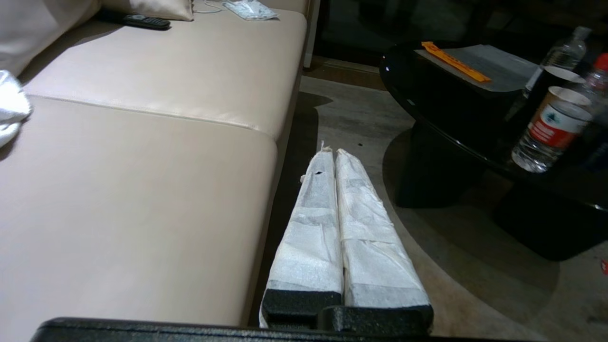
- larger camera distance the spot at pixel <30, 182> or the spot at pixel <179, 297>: The spot at pixel <30, 182>
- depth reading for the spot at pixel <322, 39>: 1.936 m
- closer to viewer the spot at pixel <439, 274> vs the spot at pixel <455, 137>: The spot at pixel <455, 137>
